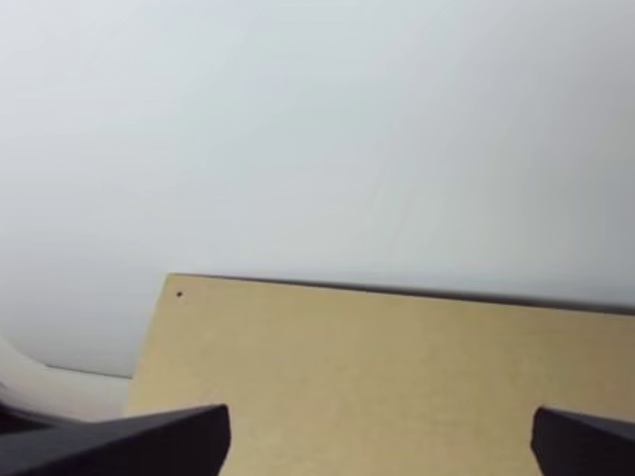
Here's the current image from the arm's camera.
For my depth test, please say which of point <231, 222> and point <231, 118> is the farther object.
Point <231, 222>.
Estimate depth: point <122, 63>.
About 0.387 m.
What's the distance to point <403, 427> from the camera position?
About 0.456 m.
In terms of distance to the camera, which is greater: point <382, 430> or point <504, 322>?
Point <504, 322>.
